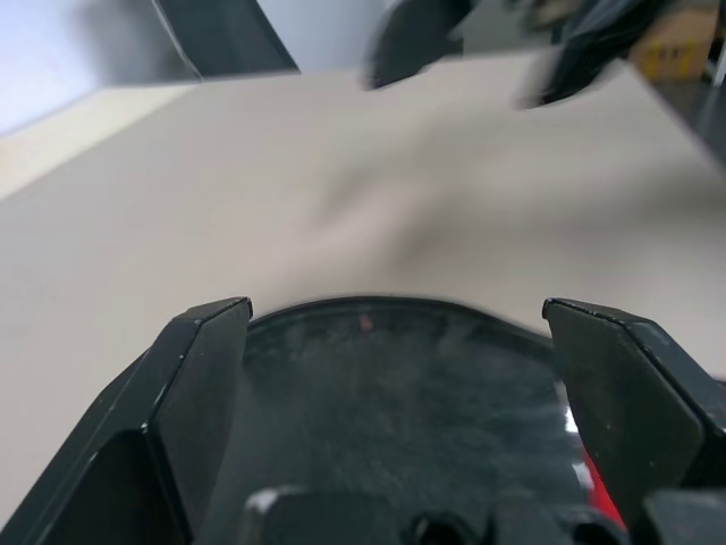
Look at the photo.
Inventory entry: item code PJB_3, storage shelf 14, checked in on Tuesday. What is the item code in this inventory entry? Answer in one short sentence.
The item code is PJB_3.

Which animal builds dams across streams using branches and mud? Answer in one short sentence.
Beavers build dams across streams using branches and mud.

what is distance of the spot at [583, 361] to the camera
3.4 inches

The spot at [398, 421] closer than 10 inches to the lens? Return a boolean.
true

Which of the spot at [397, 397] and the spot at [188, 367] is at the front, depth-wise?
the spot at [188, 367]

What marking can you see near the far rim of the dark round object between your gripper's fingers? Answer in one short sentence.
There is a small, blurry reddish spot near its far rim.

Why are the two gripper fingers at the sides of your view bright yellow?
They aren't yellow; they're black.

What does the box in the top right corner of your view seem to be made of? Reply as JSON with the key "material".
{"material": "cardboard"}

